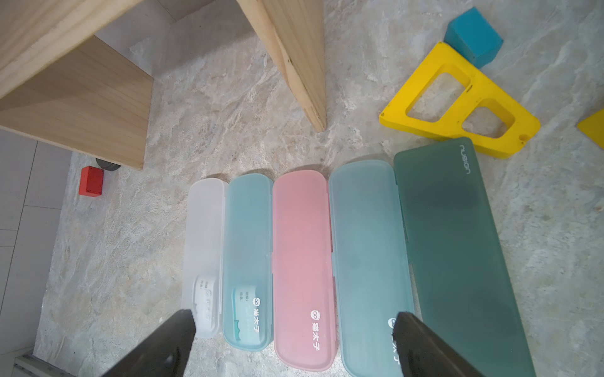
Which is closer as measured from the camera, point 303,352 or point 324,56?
point 303,352

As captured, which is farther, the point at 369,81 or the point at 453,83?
the point at 369,81

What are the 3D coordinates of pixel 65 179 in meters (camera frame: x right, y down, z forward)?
(-0.666, -0.054, 0.619)

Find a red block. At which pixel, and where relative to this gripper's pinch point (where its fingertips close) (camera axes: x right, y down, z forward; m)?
(92, 181), offset (-0.452, -0.087, 0.380)

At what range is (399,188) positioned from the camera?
0.743 feet

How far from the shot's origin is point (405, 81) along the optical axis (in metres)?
0.258

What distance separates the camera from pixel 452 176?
0.206m

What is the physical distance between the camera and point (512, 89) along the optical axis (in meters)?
0.216

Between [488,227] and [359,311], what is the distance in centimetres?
14.2

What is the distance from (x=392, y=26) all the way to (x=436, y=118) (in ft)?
0.436

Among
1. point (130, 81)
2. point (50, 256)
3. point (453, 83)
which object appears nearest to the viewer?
point (453, 83)

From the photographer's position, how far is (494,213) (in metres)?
0.208

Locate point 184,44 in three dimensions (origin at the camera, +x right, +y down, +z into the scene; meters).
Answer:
(-0.230, -0.305, 0.449)

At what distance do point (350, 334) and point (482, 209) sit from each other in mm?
173

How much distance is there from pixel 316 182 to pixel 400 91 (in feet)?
0.450

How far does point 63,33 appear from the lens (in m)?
0.151

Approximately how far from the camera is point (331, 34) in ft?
1.009

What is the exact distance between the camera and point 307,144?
0.979 ft

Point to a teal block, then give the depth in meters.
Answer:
[473,35], 0.214 meters
